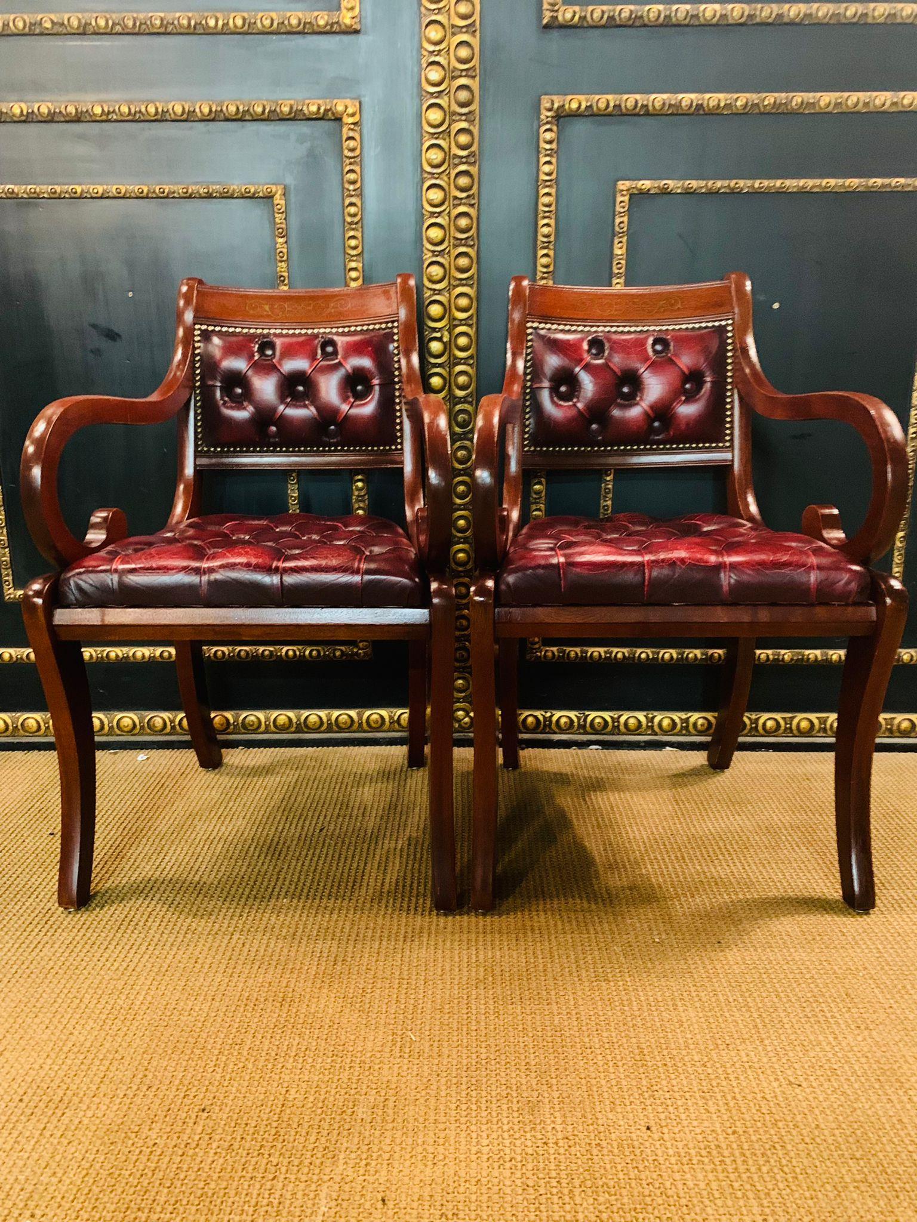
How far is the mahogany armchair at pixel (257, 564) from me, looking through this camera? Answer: The mahogany armchair at pixel (257, 564) sits about 139.8cm away.
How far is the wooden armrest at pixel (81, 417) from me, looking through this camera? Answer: The wooden armrest at pixel (81, 417) sits about 151.4cm away.
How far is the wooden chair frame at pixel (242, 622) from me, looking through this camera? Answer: The wooden chair frame at pixel (242, 622) sits about 140.7cm away.
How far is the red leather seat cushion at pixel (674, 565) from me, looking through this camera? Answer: The red leather seat cushion at pixel (674, 565) sits about 138.5cm away.
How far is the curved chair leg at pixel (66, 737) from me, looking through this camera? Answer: The curved chair leg at pixel (66, 737) sits about 149.0cm away.
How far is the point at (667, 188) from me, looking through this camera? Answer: The point at (667, 188) sits about 184.7cm away.
